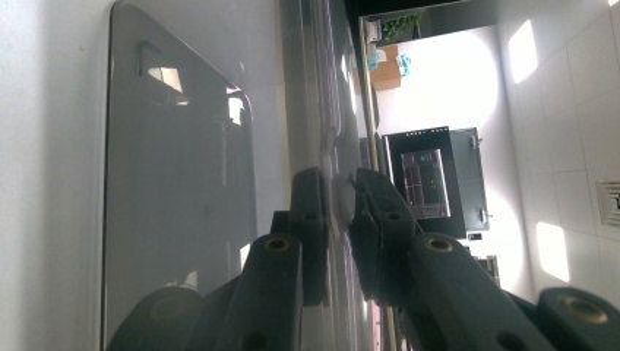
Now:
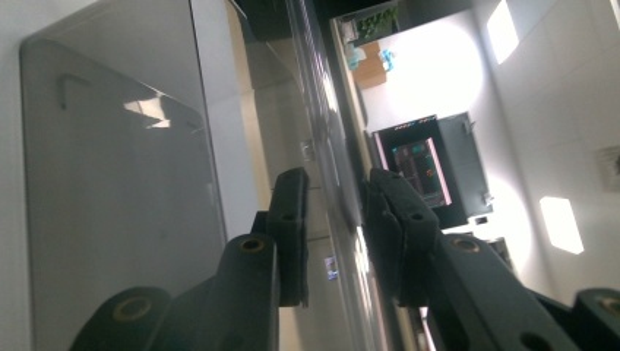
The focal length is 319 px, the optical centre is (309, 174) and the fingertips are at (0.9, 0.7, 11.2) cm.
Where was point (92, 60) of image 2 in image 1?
[165, 30]
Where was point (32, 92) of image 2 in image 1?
[118, 55]
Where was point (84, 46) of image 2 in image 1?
[162, 14]
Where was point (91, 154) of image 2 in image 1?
[157, 123]
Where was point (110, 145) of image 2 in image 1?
[173, 117]
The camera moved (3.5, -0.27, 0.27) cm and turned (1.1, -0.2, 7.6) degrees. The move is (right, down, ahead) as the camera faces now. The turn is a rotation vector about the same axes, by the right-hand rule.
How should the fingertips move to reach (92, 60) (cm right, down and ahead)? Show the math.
Same point in image 1: (165, 30)
Lens distortion: small
Without the rotation = (165, 30) rotated by (-1.1, 0.2, -7.6) degrees = (150, 57)
Parallax in x = 150 - 92 = 58 px
Pixels from centre = 150 - 309 = -159 px
Depth = (focal length * move right - pixels from centre * move ahead) / parallax = (319 * 3.5 - (-159) * 0.27) / 58 = (1116.5 - (-42.93)) / 58 = 1159.43 / 58 = 20.0 cm
Right of the camera = (x - centre x) * depth / focal length = (92 - 309) * 20.0 / 319 = -13.6 cm
Down from the camera = (y - centre y) * depth / focal length = (60 - 174) * 20.0 / 319 = -7.1 cm
Offset = (right, down, depth) - fingertips = (-13.6, -7.1, 20.0) - (0.9, 0.7, 11.2) = (-14.5, -7.8, 8.8) cm
Would the fingertips close on that exact spot? no
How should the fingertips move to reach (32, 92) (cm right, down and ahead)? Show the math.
Same point in image 1: (118, 55)
Lens distortion: small
Without the rotation = (118, 55) rotated by (-1.1, 0.2, -7.6) degrees = (107, 88)
Parallax in x = 107 - 32 = 75 px
Pixels from centre = 107 - 309 = -202 px
Depth = (focal length * move right - pixels from centre * move ahead) / parallax = (319 * 3.5 - (-202) * 0.27) / 75 = (1116.5 - (-54.54)) / 75 = 1171.04 / 75 = 15.6 cm
Right of the camera ~ -13.7 cm
Down from the camera ~ -4.1 cm
Offset = (right, down, depth) - fingertips = (-13.7, -4.1, 15.6) - (0.9, 0.7, 11.2) = (-14.6, -4.8, 4.4) cm
Would the fingertips close on that exact spot? no
